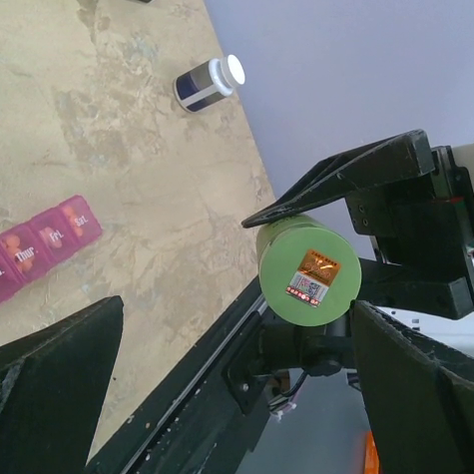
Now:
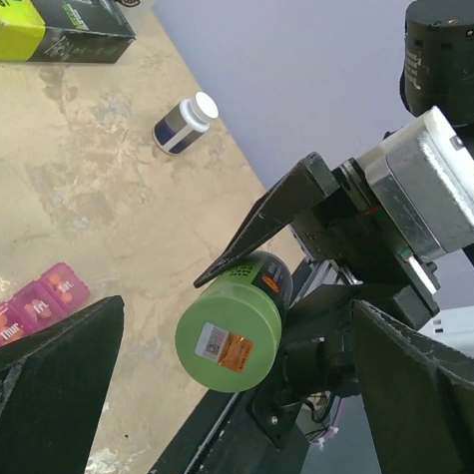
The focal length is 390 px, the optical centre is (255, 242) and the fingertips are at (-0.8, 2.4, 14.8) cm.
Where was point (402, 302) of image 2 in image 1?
[454, 292]
